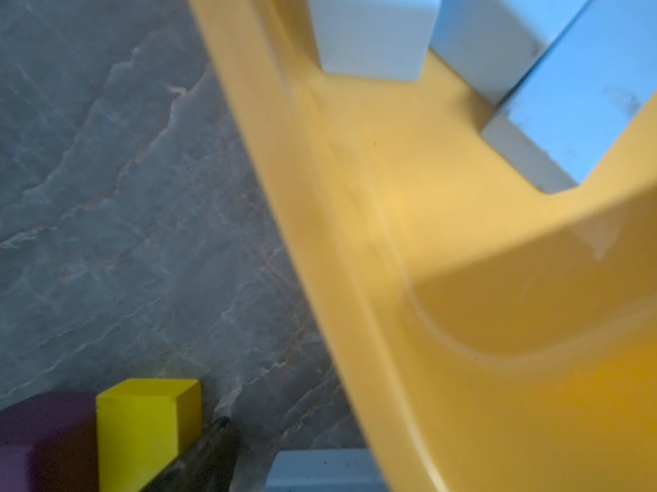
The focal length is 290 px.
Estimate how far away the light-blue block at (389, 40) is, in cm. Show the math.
Real size: about 3.0 cm
Opposite edges: (316, 40), (430, 40)
Size in the image = 430 - 316 = 114 px
Depth = focal length * real size / size in the image = 290 * 3.0 / 114 = 7.6 cm
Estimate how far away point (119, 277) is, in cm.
9.6
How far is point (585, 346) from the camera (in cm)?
9.3
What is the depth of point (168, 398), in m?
0.085
